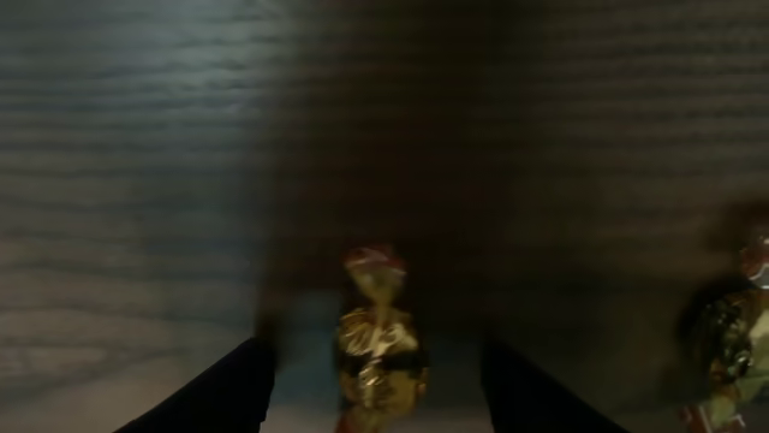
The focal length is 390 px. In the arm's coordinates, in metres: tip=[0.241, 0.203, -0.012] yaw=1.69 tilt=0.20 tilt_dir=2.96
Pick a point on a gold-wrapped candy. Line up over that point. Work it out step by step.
Gold-wrapped candy: pixel (381, 353)
Going straight down, the gripper lands at: (386, 336)
Gap right in the image ≈ 0.000 m
Gap up in the image ≈ 0.008 m (as if seen from straight overhead; perspective puts the point's pixel below the landing spot)
Image right, in the arm's axes = (cos(yaw), sin(yaw)) = (cos(1.69), sin(1.69)) = (-0.119, 0.993)
Image up, in the arm's axes = (-sin(yaw), cos(yaw)) = (-0.993, -0.119)
Move = gap right * image right + gap up * image up = 0.000 * (-0.119, 0.993) + 0.008 * (-0.993, -0.119) = (-0.008, -0.001) m
Goal = tip + move = (0.241, 0.203) + (-0.008, -0.001) = (0.233, 0.202) m
Distance to move = sqrt((-0.008)^2 + (-0.001)^2) = 0.008 m
Lined up before the move (within 0.02 m)? 0.008 < 0.02, so yes
